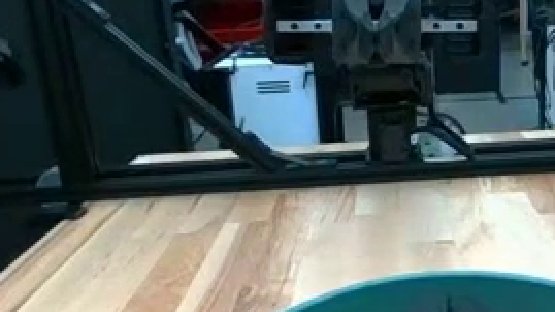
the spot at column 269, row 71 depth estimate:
85.8 in
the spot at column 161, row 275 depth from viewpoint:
23.0 in
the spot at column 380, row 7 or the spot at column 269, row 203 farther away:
the spot at column 269, row 203
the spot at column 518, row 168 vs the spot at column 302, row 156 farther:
the spot at column 302, row 156
